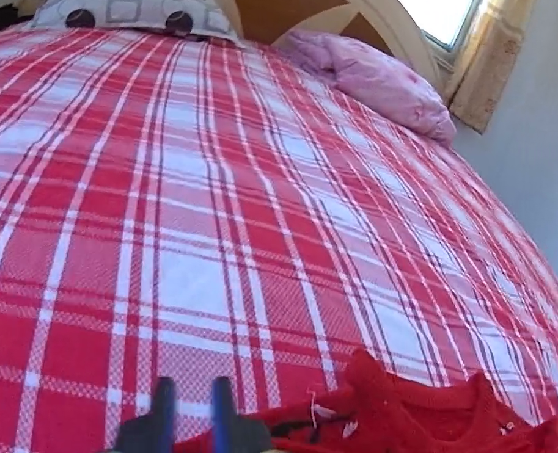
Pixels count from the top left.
Operator: Estimate the distance from the camera to the patterned pillow at <129, 10>. Give it in cm.
Robot: approx. 81.7 cm
Operator: Distance from the spot at pixel <251, 247> to the patterned pillow at <129, 10>? Give it in cm.
Robot: approx. 87.9 cm
Operator: Please tell me the depth of the pink pillow at <380, 74> as seen from the camera. Give it in cm.
Robot: approx. 106.2 cm
Operator: In three-dimensional space, how far apart are the pink pillow at <380, 74> and the spot at pixel <145, 86>? Give it in cm.
Robot: approx. 79.2 cm
Operator: Quick one: depth of the spot at pixel <251, 247>? Give it in cm.
Robot: approx. 27.3 cm
